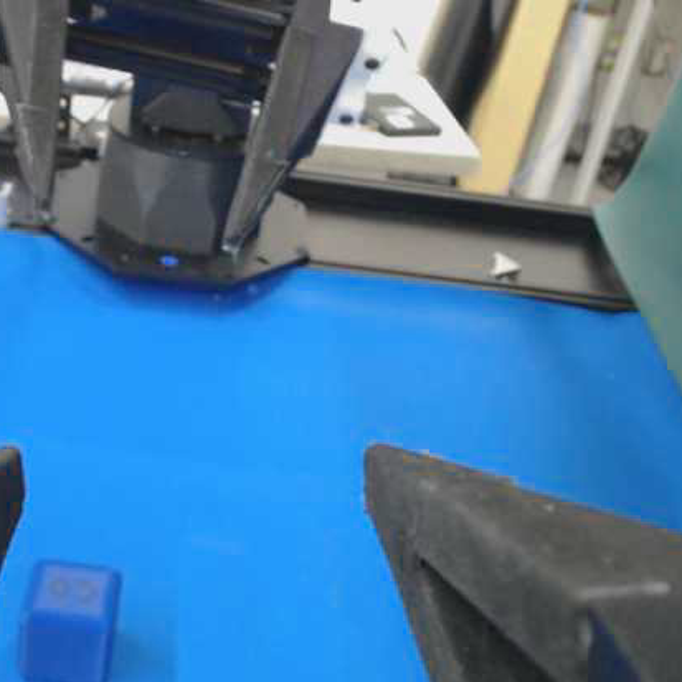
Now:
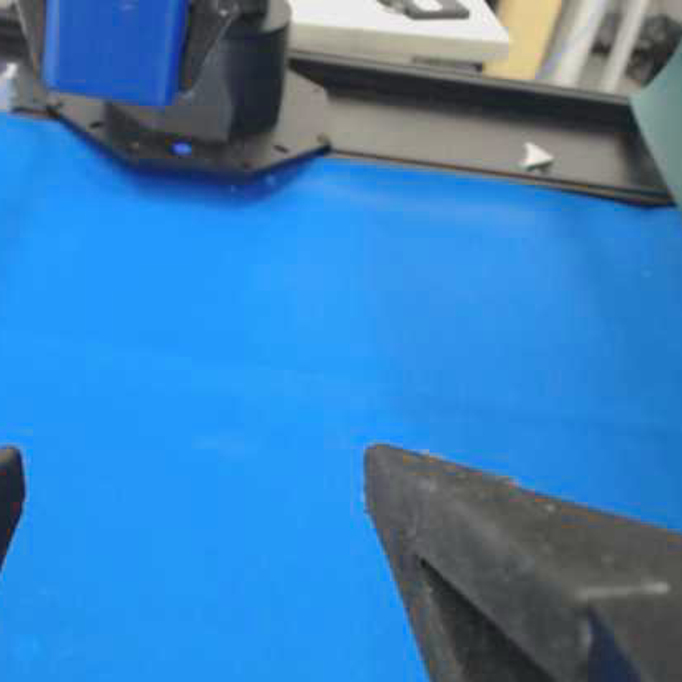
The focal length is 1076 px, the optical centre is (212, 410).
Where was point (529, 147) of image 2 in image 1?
[497, 257]
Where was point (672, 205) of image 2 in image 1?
[635, 311]
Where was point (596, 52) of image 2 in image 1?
[569, 161]
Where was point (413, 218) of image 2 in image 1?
[389, 325]
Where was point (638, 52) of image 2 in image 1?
[608, 160]
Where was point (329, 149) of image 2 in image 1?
[307, 260]
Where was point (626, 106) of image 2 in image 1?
[589, 217]
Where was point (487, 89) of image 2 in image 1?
[460, 203]
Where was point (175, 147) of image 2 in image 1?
[162, 260]
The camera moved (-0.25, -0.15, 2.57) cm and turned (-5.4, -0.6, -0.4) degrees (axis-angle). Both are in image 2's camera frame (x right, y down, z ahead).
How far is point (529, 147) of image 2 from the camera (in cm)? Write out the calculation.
Same point in image 1: (497, 257)
Lens distortion: small
Corrected for the turn = (497, 257) rotated by (5.4, 0.6, 0.4) degrees = (516, 153)
Parallax in x = 516 − 529 = -13 px
Pixels from centre = 516 − 212 = 304 px
Depth = (focal length × move right − pixels from centre × move ahead) ÷ parallax = (1076 × (-0.25) − 304 × 2.57) ÷ (-13) = (-269 − 781.28) ÷ (-13) = -1050.28 ÷ (-13) = 80.8 cm
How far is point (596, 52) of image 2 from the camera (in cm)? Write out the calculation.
Same point in image 1: (569, 161)
Lens distortion: small
Corrected for the turn = (569, 161) rotated by (5.4, 0.6, 0.4) degrees = (593, 53)
Parallax in x = 593 − 596 = -3 px, too small to triangulate
Depth by eye ≈ 268.8 cm
